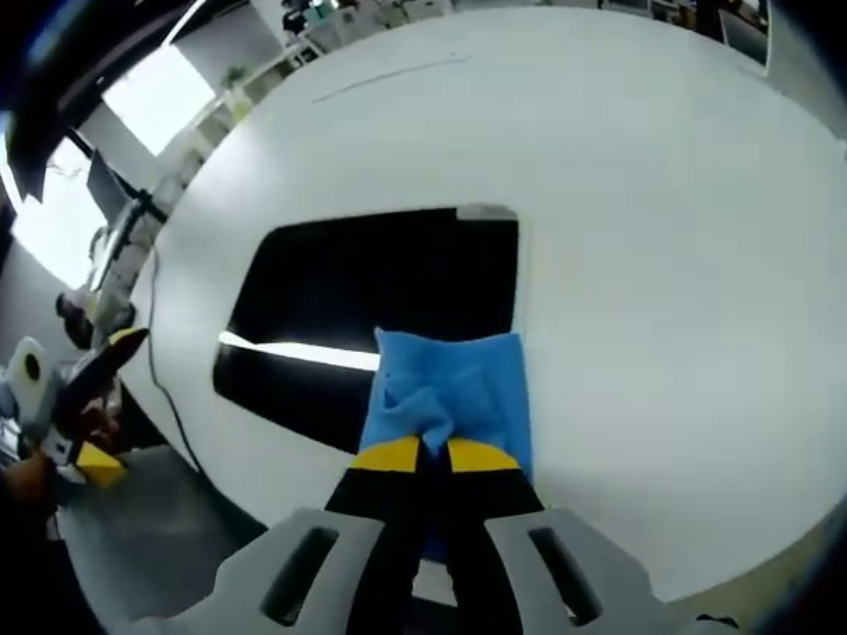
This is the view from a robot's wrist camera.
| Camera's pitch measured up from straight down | 30° |
